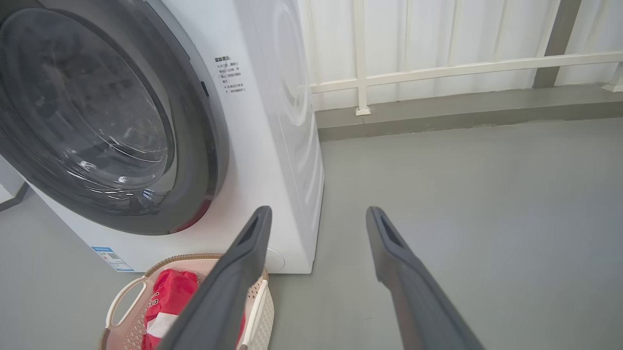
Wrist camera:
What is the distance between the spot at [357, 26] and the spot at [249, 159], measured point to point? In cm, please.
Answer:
They're about 79.9 centimeters apart.
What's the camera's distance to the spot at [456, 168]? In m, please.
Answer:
Roughly 0.797 meters from the viewpoint.
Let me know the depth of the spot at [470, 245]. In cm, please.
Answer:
55.1 centimeters from the camera.
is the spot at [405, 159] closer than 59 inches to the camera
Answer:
Yes
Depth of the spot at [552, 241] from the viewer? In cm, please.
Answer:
51.4 centimeters, roughly.
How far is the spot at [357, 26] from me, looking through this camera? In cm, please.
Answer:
I'd estimate 89.6 centimeters.
